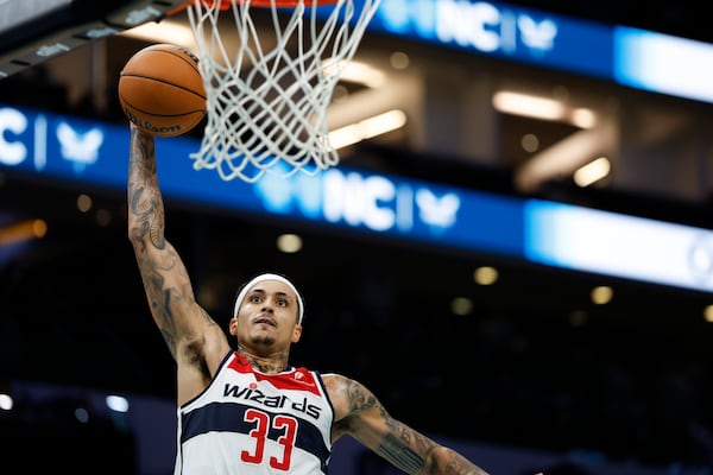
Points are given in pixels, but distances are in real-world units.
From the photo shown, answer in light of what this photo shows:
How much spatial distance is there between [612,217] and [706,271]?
43.6 inches

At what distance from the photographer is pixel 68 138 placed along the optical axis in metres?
12.5

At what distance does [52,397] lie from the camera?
11336 mm

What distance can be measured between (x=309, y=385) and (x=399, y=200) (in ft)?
27.3

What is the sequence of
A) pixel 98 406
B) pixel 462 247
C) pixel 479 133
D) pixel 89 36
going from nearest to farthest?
pixel 89 36
pixel 98 406
pixel 462 247
pixel 479 133

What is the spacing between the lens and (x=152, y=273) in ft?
19.3

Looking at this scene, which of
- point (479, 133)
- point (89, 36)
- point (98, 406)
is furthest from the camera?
point (479, 133)

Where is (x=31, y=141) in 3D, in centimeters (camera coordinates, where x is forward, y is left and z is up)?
(1232, 260, 77)

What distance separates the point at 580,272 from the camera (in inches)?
597

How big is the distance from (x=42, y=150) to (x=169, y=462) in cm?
272

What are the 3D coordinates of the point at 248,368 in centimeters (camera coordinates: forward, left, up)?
(577, 40, -49)

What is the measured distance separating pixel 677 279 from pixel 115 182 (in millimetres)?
6012

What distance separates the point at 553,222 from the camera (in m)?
14.9

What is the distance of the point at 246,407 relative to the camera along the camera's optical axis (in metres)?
5.59

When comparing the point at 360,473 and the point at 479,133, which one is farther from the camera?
the point at 479,133

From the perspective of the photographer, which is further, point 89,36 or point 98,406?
point 98,406

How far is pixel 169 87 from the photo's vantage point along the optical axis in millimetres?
5883

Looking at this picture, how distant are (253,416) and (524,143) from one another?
13.6 m

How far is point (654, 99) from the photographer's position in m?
18.2

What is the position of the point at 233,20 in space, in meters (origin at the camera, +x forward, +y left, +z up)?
(14.95, 1.19, 2.11)

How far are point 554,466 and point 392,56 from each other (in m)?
5.08

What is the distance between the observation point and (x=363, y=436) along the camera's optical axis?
20.0ft

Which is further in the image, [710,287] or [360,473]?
[710,287]
